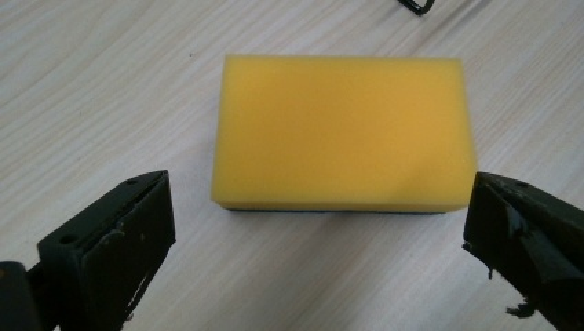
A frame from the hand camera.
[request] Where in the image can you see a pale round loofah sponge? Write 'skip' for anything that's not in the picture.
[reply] skip
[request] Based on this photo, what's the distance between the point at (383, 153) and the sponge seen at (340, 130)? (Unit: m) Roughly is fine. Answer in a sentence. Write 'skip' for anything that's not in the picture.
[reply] The sponge seen at (340, 130) lies at a distance from the point at (383, 153) of about 0.02 m.
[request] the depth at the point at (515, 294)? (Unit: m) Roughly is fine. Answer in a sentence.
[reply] The point at (515, 294) appears at a camera distance of 0.14 m.
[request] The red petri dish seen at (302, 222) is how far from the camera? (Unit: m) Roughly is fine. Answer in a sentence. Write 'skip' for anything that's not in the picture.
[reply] skip
